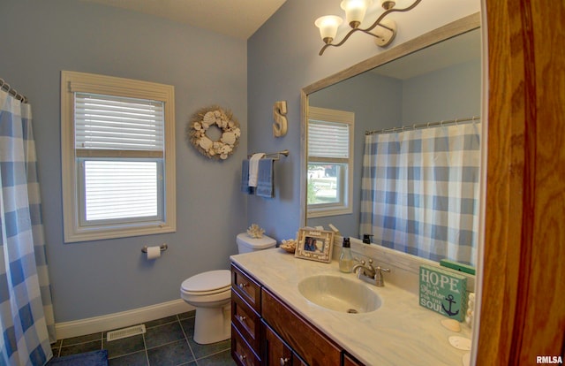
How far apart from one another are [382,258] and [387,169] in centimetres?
47

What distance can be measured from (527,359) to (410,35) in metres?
1.28

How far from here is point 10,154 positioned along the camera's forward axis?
5.28 feet

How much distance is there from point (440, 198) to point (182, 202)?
2173 millimetres

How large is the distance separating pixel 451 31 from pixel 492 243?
3.39 feet

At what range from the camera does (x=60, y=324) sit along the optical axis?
2.09 metres

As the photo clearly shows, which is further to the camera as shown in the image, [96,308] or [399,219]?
[96,308]

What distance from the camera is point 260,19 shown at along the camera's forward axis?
238 cm

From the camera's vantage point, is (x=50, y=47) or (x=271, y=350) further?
(x=50, y=47)

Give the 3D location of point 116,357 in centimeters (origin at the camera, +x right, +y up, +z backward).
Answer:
(-122, -128, -190)

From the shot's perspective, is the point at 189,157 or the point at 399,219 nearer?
the point at 399,219

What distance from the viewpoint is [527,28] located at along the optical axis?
356mm

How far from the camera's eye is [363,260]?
4.76 feet

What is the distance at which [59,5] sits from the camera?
2029 mm

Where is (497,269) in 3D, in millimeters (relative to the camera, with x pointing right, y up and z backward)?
(319, -128, -384)

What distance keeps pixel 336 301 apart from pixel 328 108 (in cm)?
118

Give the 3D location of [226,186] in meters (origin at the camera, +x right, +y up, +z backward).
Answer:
(-0.59, -0.03, -2.74)

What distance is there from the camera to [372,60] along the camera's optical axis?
139 cm

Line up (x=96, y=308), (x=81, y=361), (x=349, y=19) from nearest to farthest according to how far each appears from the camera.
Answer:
(x=349, y=19), (x=81, y=361), (x=96, y=308)

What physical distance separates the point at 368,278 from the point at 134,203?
2106 mm

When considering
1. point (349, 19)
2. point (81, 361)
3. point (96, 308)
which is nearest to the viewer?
point (349, 19)

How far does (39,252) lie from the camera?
6.43 feet

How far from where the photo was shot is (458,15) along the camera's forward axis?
3.36ft
